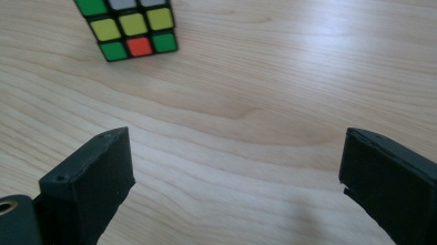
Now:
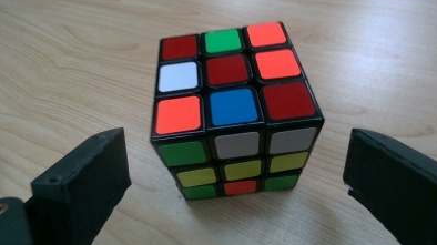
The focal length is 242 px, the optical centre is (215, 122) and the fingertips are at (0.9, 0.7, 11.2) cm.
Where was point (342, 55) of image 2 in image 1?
out of view
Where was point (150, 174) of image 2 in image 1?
[82, 48]
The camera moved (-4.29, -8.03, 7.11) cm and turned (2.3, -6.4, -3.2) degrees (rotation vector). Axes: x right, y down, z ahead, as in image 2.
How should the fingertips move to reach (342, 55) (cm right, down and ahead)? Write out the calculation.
Same point in image 1: out of view, so can't triangulate
Depth by eye ~ 17.0 cm
Right of the camera = (x - centre x) * depth / focal length = (342 - 215) * 17.0 / 242 = 8.9 cm
Down from the camera = (y - centre y) * depth / focal length = (55 - 122) * 17.0 / 242 = -4.7 cm
From the fingertips = (right, down, depth) - fingertips = (8.9, -4.7, 17.0) - (0.9, 0.7, 11.2) = (8.0, -5.4, 5.8) cm
Would closing now pinch that exact spot? no
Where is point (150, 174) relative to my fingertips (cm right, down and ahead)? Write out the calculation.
Same point in image 1: (82, 48)
Lens distortion: small
With the camera's turn undone = (82, 48) rotated by (-2.3, 6.4, 3.2) degrees = (120, 56)
Parallax in y = 56 - 174 = -118 px
Pixels from centre = 56 - 122 = -66 px
Depth = (focal length * move down - pixels from centre * move ahead) / parallax = (242 * (-8.03) - (-66) * 7.11) / (-118) = (-1943.26 - (-469.26)) / (-118) = -1474 / (-118) = 12.5 cm
Right of the camera = (x - centre x) * depth / focal length = (150 - 215) * 12.5 / 242 = -3.4 cm
Down from the camera = (y - centre y) * depth / focal length = (174 - 122) * 12.5 / 242 = 2.7 cm
From the fingertips = (right, down, depth) - fingertips = (-3.4, 2.7, 12.5) - (0.9, 0.7, 11.2) = (-4.3, 2.0, 1.3) cm
Would closing now pinch that exact spot? no
